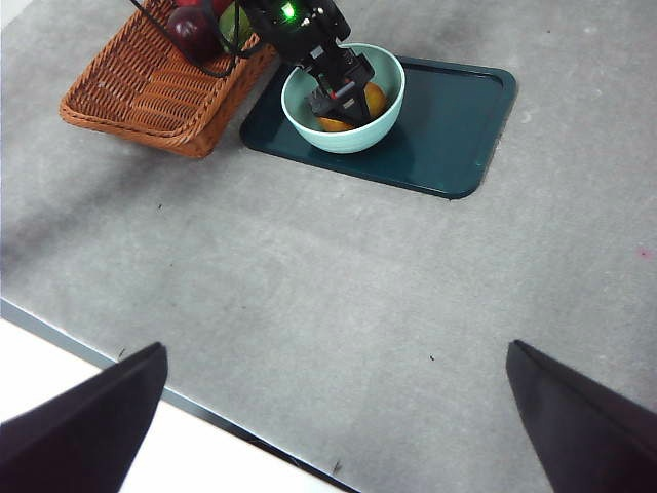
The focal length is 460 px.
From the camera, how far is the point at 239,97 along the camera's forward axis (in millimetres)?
524

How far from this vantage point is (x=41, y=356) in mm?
435

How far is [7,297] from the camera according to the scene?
473 mm

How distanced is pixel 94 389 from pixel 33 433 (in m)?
0.02

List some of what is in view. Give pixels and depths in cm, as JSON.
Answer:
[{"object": "plate", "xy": [452, 114], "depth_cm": 47.0}, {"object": "bowl", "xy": [307, 128], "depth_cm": 45.3}]

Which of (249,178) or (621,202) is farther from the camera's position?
(249,178)

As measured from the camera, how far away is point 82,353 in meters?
0.43

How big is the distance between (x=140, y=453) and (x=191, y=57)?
43.2 centimetres

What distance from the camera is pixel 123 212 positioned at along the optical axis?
1.633ft

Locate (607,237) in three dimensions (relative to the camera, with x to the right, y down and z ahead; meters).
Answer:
(0.221, -0.006, 0.382)

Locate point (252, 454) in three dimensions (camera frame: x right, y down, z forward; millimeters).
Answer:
(-65, 160, 356)

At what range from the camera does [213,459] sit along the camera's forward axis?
35.9 cm

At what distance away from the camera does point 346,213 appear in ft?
1.45

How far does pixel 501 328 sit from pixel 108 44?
1.736 ft

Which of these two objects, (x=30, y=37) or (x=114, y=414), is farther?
(x=30, y=37)

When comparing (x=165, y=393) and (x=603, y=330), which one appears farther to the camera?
(x=165, y=393)

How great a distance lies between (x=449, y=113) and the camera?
471 millimetres

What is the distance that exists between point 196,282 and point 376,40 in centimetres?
35.0
